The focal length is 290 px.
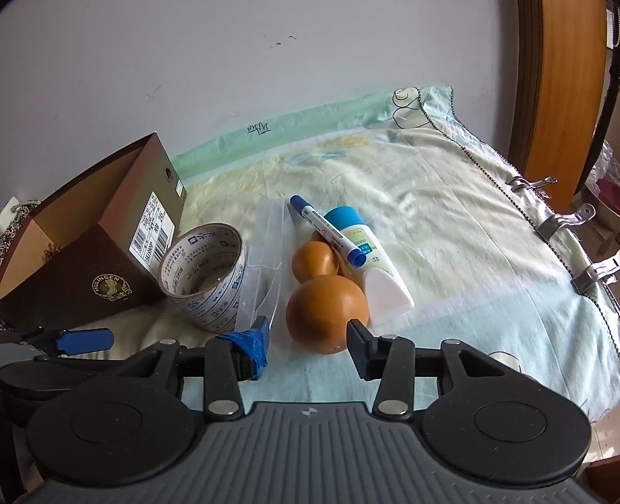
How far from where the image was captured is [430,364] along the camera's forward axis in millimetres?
83

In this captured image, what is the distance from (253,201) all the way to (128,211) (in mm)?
153

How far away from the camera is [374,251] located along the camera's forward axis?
241 mm

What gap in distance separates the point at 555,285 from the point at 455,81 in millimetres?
388

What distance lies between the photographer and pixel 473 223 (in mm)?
261

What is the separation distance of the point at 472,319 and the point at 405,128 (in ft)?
1.035

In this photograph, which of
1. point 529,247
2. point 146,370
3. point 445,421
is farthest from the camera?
point 529,247

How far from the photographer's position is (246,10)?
280 mm

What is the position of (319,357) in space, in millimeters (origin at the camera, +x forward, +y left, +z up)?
(212, -7, -80)

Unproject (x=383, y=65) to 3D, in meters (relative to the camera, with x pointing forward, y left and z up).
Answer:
(0.368, -0.111, 0.290)

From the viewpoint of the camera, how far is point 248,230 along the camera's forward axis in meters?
0.321

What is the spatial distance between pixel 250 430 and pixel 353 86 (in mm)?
456

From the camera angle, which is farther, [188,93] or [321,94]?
[321,94]

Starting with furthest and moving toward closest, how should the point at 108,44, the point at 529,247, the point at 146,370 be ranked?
the point at 108,44 → the point at 529,247 → the point at 146,370

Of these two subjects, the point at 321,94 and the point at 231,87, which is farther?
the point at 321,94

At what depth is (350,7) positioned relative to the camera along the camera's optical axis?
0.973 feet

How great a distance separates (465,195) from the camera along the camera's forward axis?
0.940ft

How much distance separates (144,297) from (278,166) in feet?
0.825

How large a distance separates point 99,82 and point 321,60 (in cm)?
34.2

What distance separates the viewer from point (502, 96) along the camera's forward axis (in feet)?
1.370

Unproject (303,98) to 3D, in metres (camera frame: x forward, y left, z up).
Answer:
(0.393, 0.012, 0.234)

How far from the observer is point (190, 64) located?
0.320 metres
